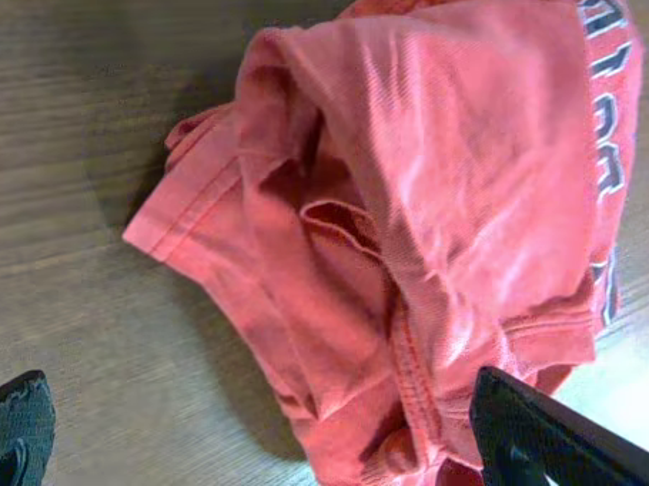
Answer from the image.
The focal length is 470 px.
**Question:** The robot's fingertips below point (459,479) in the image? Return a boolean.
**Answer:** False

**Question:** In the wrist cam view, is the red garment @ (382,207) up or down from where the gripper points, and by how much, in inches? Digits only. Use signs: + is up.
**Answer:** 1.1

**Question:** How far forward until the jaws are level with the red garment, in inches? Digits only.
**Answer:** 1.3

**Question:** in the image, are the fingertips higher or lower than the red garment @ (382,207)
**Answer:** Lower

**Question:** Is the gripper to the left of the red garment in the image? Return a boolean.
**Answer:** True

